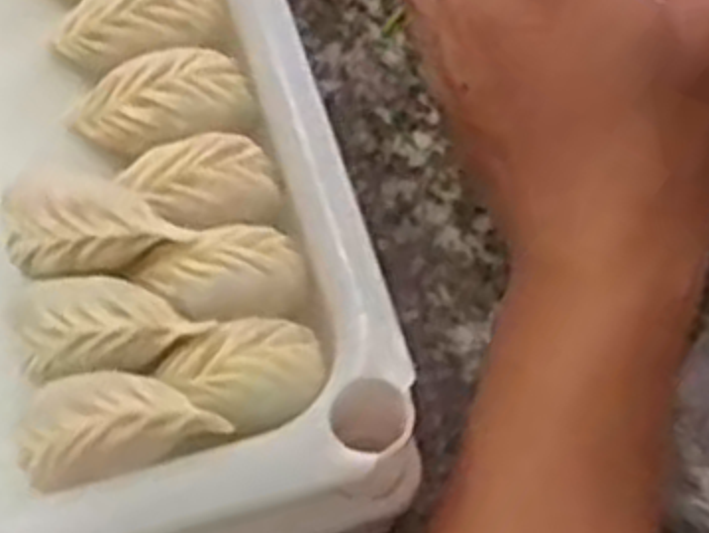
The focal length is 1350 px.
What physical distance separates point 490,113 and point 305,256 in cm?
7.2

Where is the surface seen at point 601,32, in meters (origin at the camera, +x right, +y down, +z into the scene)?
(0.066, -0.062, 0.362)

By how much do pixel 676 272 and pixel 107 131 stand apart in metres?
0.160

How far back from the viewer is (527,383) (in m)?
0.351

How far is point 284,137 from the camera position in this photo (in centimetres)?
37.1

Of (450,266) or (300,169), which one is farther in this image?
(450,266)

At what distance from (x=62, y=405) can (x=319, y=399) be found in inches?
2.42

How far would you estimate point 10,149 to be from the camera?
0.398 m

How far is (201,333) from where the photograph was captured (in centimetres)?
34.0

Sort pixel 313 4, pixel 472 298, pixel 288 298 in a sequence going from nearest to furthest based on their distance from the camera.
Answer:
pixel 288 298
pixel 472 298
pixel 313 4

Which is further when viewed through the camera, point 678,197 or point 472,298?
point 472,298

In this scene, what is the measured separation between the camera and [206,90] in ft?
1.232

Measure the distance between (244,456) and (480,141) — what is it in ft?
0.403

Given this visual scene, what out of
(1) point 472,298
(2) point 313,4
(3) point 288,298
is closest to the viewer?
(3) point 288,298

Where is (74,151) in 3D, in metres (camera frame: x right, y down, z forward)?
(-0.080, -0.033, 0.396)

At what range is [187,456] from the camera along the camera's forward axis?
331 mm

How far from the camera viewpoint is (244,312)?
0.346 meters

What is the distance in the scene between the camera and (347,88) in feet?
1.539

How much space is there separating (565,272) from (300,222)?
0.073 m

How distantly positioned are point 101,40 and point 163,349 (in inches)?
4.00

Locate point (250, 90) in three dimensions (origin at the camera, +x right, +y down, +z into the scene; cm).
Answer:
(-2.9, -4.9, 38.1)

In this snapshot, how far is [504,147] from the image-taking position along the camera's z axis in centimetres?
38.6

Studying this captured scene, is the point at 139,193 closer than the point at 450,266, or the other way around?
the point at 139,193
